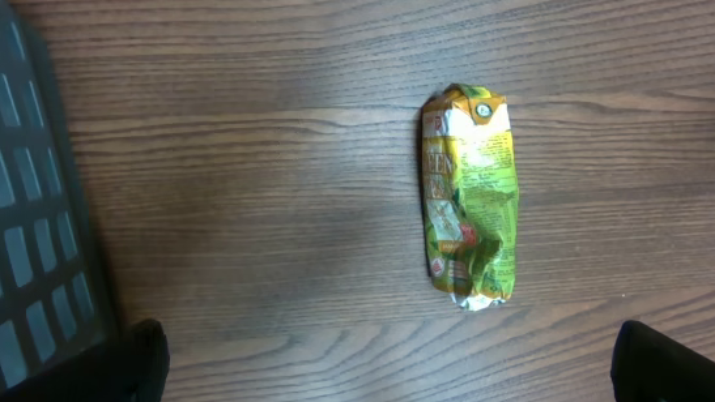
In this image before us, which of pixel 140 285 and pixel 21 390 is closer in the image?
pixel 21 390

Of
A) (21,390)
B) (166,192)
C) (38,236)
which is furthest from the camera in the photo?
(166,192)

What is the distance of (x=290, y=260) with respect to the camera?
12.04 inches

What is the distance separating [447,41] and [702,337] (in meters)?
0.33

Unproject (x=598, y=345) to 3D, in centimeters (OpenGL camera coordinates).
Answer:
(19.6, -11.8, -33.3)

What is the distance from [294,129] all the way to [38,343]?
178 millimetres

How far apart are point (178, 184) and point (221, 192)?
0.03 meters

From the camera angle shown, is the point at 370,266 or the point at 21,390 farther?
the point at 370,266

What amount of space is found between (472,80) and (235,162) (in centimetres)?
17.5

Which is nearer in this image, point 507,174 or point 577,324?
point 507,174

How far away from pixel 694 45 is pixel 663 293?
0.20 metres

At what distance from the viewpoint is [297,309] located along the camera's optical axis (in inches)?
12.26

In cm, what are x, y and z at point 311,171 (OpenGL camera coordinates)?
(-3.1, 2.0, -29.8)

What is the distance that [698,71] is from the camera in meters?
0.31

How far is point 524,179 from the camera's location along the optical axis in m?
0.31

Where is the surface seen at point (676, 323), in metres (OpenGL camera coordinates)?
(0.265, -0.102, -0.335)

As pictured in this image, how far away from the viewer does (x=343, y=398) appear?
1.062ft

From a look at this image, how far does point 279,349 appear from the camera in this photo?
1.032 ft

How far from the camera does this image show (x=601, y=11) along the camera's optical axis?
0.969ft

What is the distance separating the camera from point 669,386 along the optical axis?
0.218 feet

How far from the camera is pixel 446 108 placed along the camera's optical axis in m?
0.25

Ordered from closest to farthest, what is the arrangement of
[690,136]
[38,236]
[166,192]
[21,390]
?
1. [21,390]
2. [38,236]
3. [166,192]
4. [690,136]

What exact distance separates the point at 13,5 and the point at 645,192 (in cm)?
45.4
